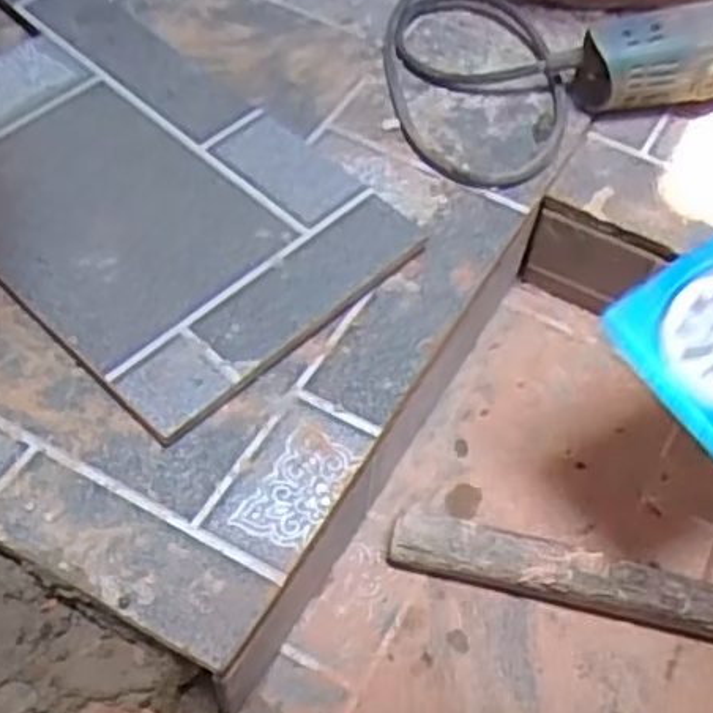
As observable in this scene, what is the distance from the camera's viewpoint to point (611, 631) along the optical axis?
1.732 feet

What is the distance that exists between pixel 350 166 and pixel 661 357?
261mm

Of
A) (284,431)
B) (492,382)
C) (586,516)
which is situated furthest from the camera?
(492,382)

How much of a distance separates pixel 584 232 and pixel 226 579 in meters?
0.34

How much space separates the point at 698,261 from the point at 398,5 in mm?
367

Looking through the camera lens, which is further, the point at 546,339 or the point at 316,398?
the point at 546,339

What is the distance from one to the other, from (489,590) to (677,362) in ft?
0.58

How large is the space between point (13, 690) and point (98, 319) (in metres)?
0.21

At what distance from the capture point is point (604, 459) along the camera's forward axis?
59.3 centimetres

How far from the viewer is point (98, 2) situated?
0.72 m

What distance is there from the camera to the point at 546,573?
0.52 m

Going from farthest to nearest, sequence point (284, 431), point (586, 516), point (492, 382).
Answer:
1. point (492, 382)
2. point (586, 516)
3. point (284, 431)

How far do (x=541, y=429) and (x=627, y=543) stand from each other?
92mm

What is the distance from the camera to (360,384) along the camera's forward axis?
526 mm

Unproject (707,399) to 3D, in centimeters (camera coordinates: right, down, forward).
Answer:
(16.9, 2.1, 44.3)

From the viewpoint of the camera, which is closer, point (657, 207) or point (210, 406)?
point (210, 406)

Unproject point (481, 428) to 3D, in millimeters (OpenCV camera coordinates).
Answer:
(82, 48, 605)

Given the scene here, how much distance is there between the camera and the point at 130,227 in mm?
570

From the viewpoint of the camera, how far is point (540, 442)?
59.8 centimetres

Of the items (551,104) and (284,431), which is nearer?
(284,431)

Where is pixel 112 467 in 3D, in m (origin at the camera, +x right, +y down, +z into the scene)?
(-0.129, 0.059, 0.487)

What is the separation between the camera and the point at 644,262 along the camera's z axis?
1.999ft

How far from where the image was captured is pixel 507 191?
0.62 meters
